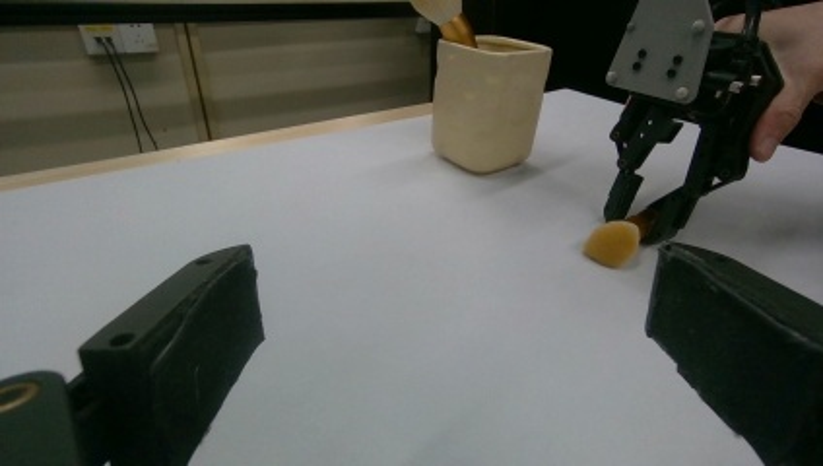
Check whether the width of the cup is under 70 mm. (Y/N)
N
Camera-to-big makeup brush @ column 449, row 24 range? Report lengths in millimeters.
361
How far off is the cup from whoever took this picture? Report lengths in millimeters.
344
